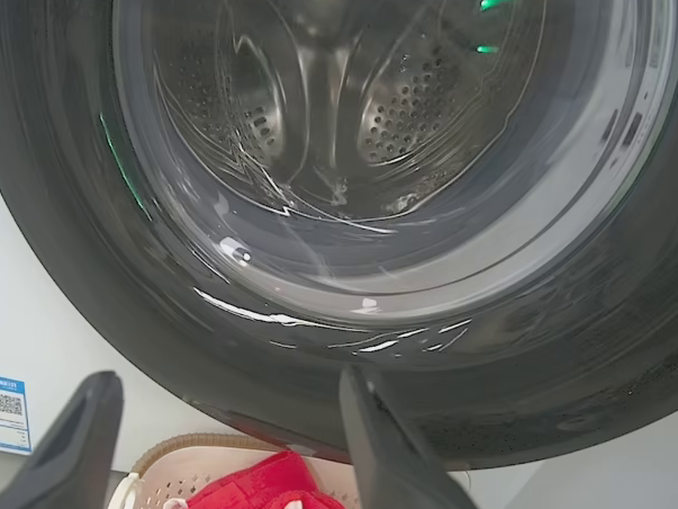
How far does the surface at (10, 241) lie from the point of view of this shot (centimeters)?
40.5 cm
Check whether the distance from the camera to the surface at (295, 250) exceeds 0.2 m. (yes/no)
Yes
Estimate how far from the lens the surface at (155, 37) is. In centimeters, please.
35.4 cm
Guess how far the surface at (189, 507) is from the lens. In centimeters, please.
42.0 cm
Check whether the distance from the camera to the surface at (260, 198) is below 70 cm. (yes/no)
Yes
